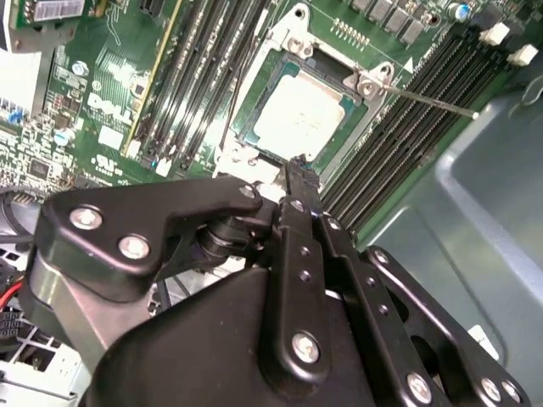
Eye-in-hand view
The actual distance between the surface at (x=19, y=382) and the surface at (x=252, y=281) is close to 8.8 in.
The distance from the camera to the surface at (x=40, y=385) exceeds that to the surface at (x=373, y=381) by 5.6 in.
The surface at (x=534, y=67) and the surface at (x=373, y=381) sit about 7.5 in from each other.
The real-world distance between the surface at (x=55, y=382) and the surface at (x=93, y=103) is approximately 7.1 in.
As far as I can tell, the surface at (x=19, y=382) is 8.4 in from the camera.
